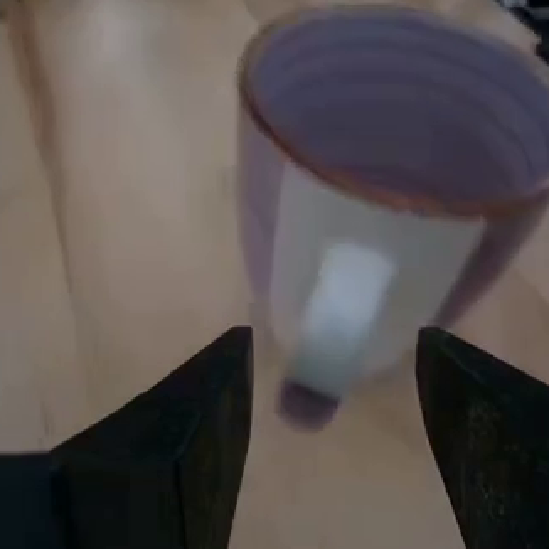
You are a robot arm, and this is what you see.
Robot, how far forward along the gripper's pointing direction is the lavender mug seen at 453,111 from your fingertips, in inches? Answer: 3 in
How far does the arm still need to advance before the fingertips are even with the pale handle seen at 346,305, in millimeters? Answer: 15 mm
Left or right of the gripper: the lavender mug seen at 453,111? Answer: right
